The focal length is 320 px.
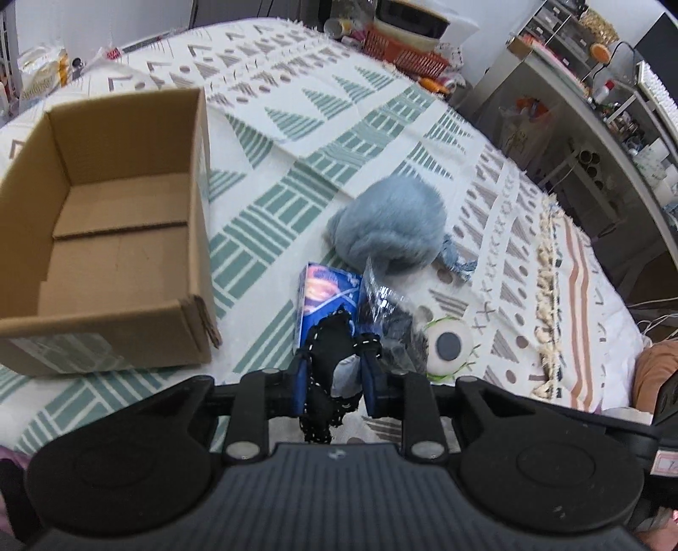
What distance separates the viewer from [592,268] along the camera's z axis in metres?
0.466

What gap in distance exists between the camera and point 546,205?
1.629 ft

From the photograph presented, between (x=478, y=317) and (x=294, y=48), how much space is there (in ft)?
1.756

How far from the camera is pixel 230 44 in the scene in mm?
405

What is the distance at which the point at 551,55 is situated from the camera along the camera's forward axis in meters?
0.366

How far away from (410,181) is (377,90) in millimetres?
344

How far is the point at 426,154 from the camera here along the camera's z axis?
40.3cm

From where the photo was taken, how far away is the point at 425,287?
0.296 metres

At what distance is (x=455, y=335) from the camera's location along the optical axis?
0.253m

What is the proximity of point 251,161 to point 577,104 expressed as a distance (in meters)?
0.602

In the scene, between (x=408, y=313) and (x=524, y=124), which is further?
(x=524, y=124)

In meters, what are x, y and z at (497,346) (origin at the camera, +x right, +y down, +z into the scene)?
(0.171, 0.067, 0.297)

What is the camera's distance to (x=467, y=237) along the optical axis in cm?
36.2

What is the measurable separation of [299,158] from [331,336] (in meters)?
0.222

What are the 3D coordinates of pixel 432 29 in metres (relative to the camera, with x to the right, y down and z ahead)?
(0.200, -0.526, 0.475)

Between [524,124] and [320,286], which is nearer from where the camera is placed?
[320,286]

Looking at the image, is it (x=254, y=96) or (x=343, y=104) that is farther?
(x=343, y=104)
